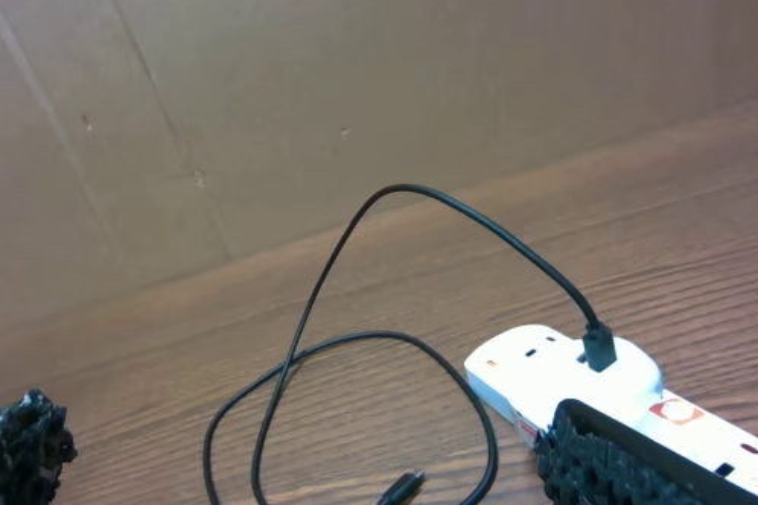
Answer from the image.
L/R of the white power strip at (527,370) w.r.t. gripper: right
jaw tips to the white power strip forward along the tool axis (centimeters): 16
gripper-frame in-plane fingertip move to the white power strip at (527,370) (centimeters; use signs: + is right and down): 13, 12
